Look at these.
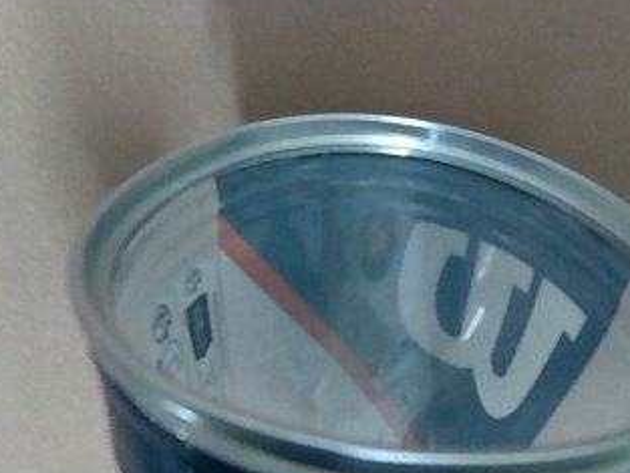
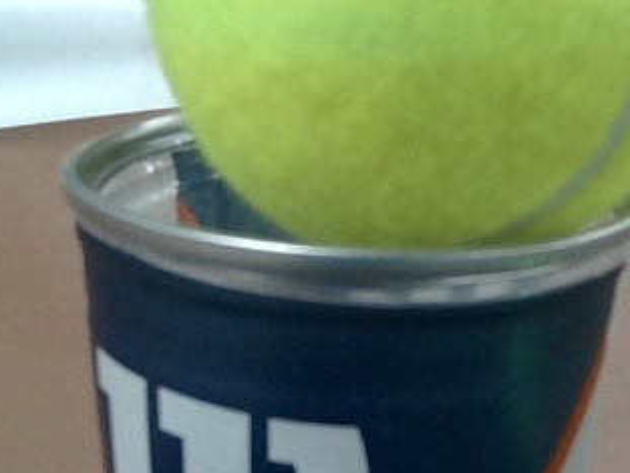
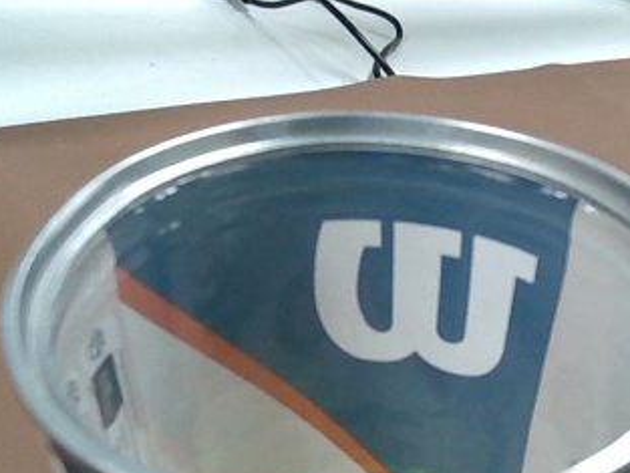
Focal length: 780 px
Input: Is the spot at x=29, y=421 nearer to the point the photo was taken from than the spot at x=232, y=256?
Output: no
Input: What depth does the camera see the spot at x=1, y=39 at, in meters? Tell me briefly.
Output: Its depth is about 0.618m.
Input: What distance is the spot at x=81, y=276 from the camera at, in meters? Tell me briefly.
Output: It's about 0.105m away.
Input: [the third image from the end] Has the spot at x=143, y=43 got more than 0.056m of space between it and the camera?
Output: yes
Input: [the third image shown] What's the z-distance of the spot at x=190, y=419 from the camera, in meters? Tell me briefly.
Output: Its depth is about 0.130m.
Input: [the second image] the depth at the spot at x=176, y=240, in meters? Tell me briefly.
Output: About 0.075m from the camera.
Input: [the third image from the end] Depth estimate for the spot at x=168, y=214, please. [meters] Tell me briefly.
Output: 0.133m.
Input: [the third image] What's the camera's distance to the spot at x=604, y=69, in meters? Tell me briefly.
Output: Approximately 0.738m.
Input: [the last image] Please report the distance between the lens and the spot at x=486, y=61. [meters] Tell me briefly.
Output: The depth is 0.724m.
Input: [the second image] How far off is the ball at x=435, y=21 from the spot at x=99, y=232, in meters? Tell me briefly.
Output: approx 0.039m
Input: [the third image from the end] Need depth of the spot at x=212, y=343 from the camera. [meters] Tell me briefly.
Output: It's roughly 0.137m from the lens.
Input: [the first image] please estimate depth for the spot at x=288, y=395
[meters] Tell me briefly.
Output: About 0.143m from the camera.
